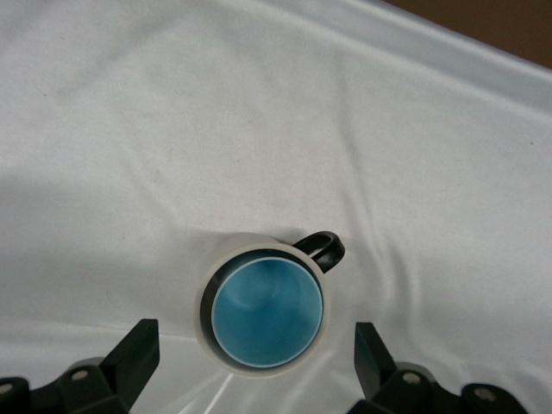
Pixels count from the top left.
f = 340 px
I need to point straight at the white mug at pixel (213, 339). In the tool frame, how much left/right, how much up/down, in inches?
Left by 1.3 inches, down by 1.1 inches

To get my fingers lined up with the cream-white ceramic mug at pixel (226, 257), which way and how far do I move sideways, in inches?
Left by 0.9 inches

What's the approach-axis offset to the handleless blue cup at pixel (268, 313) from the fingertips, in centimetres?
12.0 centimetres

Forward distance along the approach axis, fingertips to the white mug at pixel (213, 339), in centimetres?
5.4 centimetres

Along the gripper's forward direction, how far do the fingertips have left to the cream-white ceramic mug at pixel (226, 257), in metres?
0.055 metres

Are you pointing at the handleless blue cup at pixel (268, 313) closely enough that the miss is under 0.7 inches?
No

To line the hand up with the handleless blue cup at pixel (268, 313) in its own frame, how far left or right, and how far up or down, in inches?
Right by 0.1 inches, down by 1.4 inches

